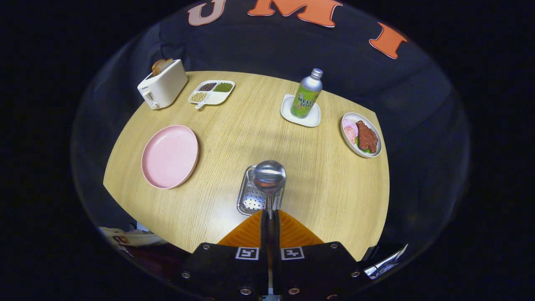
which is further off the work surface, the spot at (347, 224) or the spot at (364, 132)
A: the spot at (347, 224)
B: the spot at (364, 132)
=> B
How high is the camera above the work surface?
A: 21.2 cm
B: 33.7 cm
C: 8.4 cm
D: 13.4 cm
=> B
